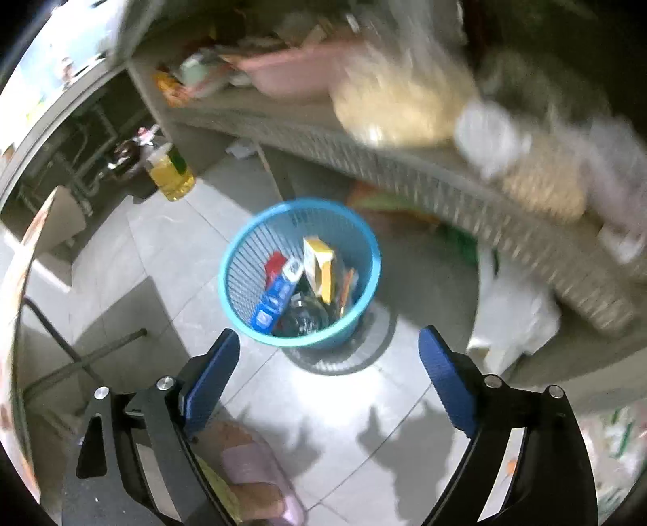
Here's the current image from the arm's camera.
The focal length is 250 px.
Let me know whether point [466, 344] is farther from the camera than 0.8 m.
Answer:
No.
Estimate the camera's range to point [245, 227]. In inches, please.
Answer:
About 16.0 in.
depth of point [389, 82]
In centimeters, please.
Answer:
About 20.8 cm.
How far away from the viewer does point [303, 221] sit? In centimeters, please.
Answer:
About 45.0 cm.
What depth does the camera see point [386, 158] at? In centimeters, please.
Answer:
About 24.2 cm.
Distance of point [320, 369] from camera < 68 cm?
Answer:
Yes.
